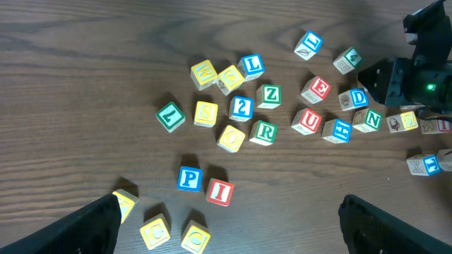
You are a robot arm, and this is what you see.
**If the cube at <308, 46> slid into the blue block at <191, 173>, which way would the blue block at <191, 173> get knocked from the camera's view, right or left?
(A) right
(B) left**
(B) left

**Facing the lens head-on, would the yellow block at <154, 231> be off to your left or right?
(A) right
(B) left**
(A) right

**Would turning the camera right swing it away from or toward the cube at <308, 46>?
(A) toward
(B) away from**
(A) toward

